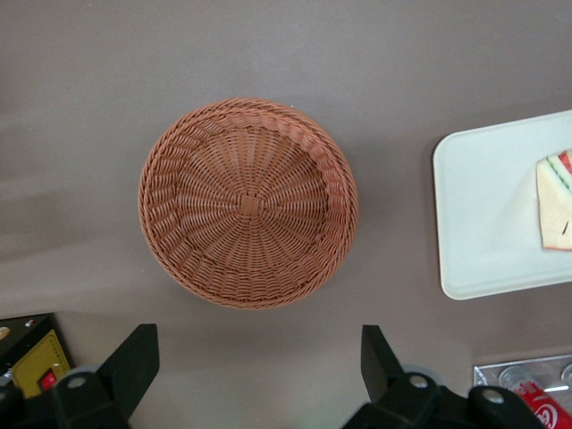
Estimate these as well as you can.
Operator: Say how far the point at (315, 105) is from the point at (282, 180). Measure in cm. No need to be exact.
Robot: Approx. 11 cm
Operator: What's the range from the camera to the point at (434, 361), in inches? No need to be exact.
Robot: Approx. 24 in
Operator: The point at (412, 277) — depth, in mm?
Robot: Approx. 553 mm
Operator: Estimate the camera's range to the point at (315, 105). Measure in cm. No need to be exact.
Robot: Approx. 47 cm
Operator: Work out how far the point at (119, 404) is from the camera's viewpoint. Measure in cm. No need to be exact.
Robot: Approx. 11 cm
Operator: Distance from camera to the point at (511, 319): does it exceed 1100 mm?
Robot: No
